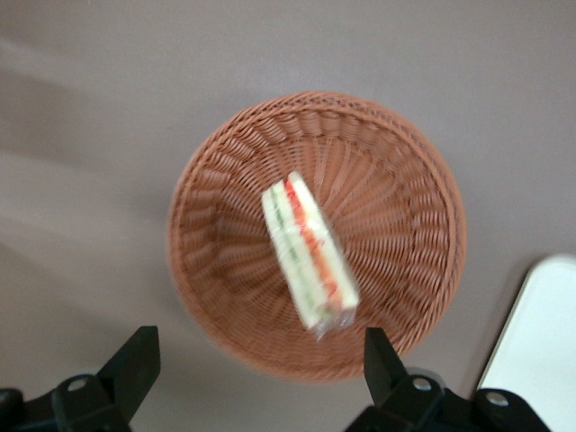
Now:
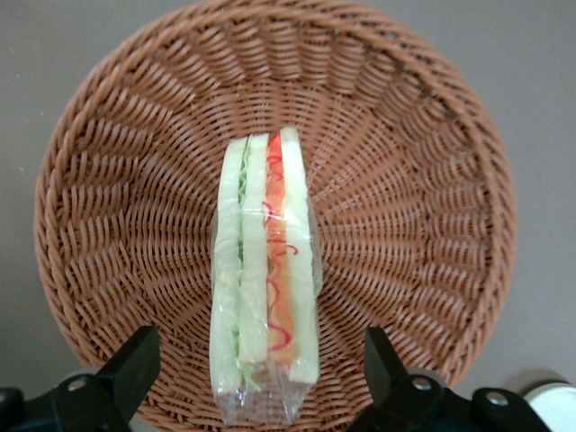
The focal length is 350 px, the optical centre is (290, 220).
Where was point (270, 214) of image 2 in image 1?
[302, 227]
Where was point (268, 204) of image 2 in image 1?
[298, 222]
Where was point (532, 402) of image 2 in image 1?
[532, 279]
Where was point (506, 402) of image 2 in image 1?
on the gripper
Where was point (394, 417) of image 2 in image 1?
on the gripper
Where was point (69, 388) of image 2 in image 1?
on the gripper
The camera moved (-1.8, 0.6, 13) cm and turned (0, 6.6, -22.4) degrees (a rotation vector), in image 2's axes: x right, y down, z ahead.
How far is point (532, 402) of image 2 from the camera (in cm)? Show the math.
Same point in image 1: (532, 279)
Lens distortion: small
Without the rotation = (532, 279) rotated by (0, -6.6, 22.4) degrees = (440, 350)
Disparity in x = 440 − 532 = -92 px
Pixels from centre = 440 − 290 = 150 px
Depth = (focal length × move right − pixels from centre × move ahead) / disparity = (350 × (-1.8) − 150 × 13) / (-92) = (-630 − 1950) / (-92) = -2580 / (-92) = 28.0 cm
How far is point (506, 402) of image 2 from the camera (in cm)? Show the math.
Same point in image 1: it moves with the camera, so can't triangulate
Estimated depth ≈ 9.3 cm
